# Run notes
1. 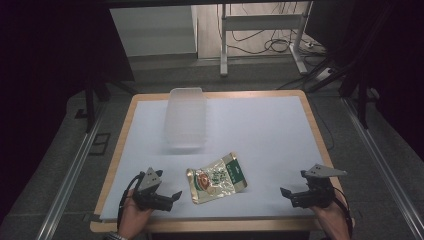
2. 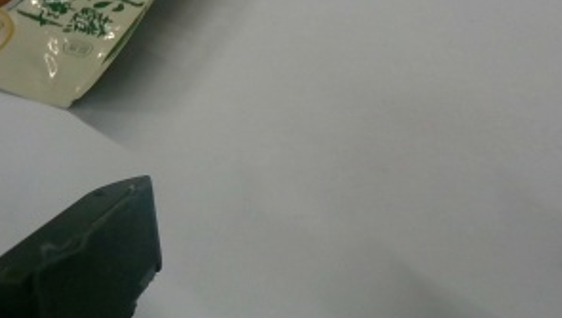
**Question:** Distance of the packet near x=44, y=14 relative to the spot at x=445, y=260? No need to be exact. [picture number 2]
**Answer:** 10 in.

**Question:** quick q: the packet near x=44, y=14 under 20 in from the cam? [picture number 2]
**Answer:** Yes.

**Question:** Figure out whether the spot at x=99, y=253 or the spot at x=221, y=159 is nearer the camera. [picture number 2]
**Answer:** The spot at x=99, y=253.

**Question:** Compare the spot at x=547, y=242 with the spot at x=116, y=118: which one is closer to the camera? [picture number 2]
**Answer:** The spot at x=547, y=242.

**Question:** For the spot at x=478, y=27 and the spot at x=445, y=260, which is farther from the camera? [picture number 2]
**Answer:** The spot at x=478, y=27.

